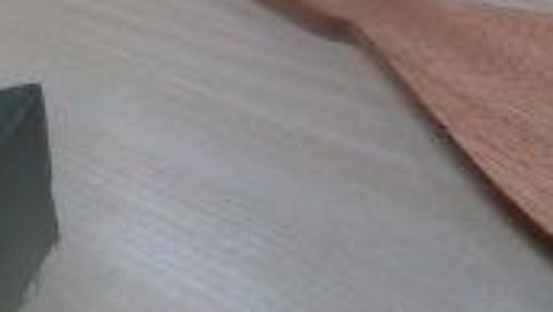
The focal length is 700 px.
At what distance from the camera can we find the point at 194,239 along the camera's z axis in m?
0.171

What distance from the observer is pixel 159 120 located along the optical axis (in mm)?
191

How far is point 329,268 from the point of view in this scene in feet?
0.537

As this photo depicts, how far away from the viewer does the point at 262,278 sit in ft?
0.539

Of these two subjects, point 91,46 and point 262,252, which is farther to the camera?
point 91,46

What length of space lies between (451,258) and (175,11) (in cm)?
10.9

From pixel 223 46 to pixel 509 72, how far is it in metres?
0.080

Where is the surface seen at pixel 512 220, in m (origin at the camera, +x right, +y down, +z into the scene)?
(0.055, 0.015, 0.165)

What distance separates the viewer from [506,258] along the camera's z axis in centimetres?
16.0

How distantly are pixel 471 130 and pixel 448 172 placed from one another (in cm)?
1.2

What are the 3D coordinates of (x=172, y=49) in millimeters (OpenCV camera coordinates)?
(-30, -31, 203)

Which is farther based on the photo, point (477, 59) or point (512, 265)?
point (477, 59)

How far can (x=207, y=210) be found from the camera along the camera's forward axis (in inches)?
6.89

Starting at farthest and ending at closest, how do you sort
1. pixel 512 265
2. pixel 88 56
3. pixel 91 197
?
pixel 88 56 > pixel 91 197 > pixel 512 265

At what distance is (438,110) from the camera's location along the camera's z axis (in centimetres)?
17.5

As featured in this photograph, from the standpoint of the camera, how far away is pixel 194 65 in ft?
0.653

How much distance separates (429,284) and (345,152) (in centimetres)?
3.9

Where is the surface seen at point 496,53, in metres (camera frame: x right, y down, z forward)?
(0.058, -0.027, 0.182)

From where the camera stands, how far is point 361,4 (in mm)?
194

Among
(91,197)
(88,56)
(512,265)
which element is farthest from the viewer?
(88,56)

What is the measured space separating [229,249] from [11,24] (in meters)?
0.106

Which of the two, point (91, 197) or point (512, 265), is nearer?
point (512, 265)

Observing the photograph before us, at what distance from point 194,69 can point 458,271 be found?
0.296 ft
